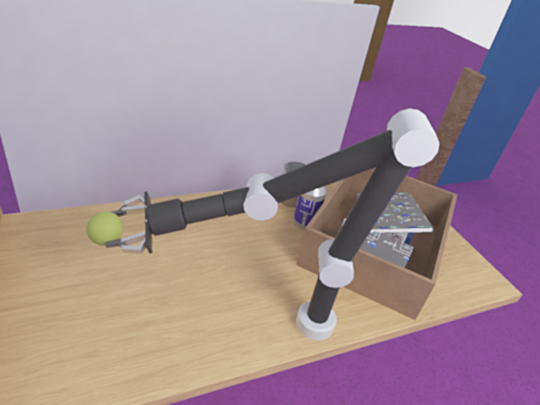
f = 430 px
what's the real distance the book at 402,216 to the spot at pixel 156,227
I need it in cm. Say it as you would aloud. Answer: sixty-one centimetres
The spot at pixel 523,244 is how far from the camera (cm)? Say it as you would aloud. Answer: two hundred thirty-seven centimetres
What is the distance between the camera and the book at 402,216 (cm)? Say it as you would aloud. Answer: one hundred seven centimetres
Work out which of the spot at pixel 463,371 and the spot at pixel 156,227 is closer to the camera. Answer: the spot at pixel 156,227
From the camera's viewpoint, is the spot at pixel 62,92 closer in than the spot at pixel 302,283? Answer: no
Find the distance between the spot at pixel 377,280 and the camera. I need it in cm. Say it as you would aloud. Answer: ninety-six centimetres
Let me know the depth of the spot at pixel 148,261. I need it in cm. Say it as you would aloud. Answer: ninety-nine centimetres
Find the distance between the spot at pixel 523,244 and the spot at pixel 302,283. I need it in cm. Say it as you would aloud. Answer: one hundred ninety-one centimetres
